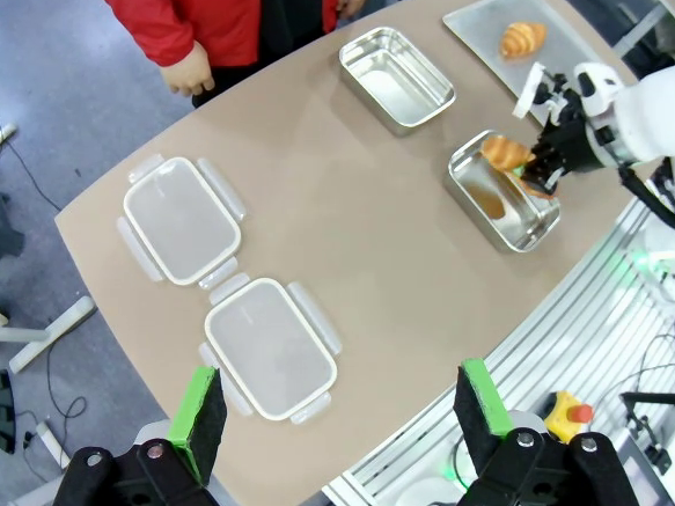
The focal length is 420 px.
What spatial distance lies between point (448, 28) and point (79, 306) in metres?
1.506

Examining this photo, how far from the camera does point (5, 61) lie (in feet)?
5.202

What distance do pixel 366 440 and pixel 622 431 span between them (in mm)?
566

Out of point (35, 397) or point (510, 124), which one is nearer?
point (510, 124)

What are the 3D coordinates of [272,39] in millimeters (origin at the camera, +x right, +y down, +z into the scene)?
(-123, -404, 722)

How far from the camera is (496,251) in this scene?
2.121 ft

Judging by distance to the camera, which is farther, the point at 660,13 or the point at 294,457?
the point at 660,13

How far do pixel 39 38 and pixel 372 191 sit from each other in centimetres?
219.4

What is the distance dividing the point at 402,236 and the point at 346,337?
6.84 inches

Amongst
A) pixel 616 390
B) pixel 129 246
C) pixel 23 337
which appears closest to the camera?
pixel 129 246

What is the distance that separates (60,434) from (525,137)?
1824 mm

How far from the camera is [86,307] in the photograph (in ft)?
4.541

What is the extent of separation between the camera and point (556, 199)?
24.01 inches

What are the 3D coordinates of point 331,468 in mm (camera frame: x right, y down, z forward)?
(-9, 313, 557)

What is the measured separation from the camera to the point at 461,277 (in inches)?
24.84

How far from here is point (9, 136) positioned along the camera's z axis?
152.2 centimetres

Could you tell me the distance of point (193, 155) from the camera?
24.89 inches

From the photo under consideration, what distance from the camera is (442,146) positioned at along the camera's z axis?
67.4 cm

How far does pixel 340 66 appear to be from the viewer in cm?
64.4

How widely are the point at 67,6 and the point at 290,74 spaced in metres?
2.034

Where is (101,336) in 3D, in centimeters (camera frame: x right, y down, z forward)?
(-89.9, 31.5, 140.5)

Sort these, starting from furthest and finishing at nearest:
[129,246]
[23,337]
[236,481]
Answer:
[23,337] → [129,246] → [236,481]

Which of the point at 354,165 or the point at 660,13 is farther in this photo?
the point at 660,13
